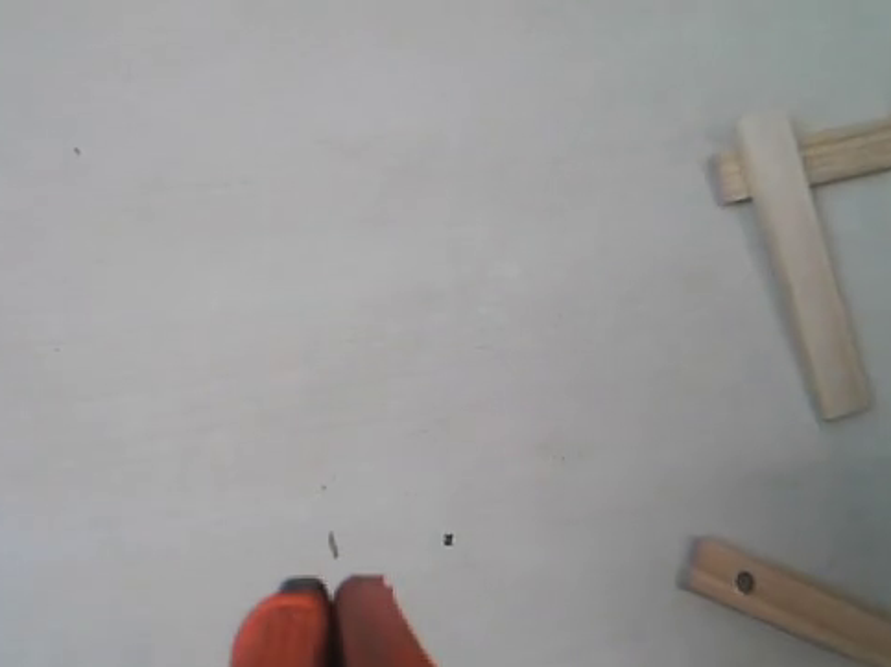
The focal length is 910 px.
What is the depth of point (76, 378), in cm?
28.9
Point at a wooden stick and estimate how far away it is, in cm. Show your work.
Pixel: (764, 590)
Edges: (797, 634), (818, 585)
Apparent size = √((818 − 797)² + (634 − 585)²) = 53 px
Real size ≈ 1.8 cm
Distance from the camera = focal length × real size / apparent size = 910 × 1.8 / 53 = 30.9 cm
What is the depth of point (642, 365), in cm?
32.0
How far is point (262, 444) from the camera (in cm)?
29.5
